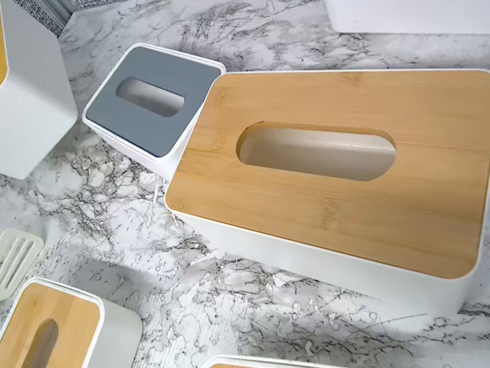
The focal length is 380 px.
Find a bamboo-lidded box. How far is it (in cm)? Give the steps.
Position in the image: (330, 180)
Endpoints: (184, 153), (487, 196)
Size in the image = √((487 - 184)² + (196 - 153)²) = 306 px
True size ≈ 20.3 cm
Depth = focal length × true size / size in the image = 380 × 20.3 / 306 = 25.2 cm
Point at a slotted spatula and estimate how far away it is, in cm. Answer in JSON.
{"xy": [18, 248], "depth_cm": 51.2}
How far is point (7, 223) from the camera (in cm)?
57.4
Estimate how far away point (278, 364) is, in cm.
24.8
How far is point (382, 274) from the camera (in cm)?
22.9
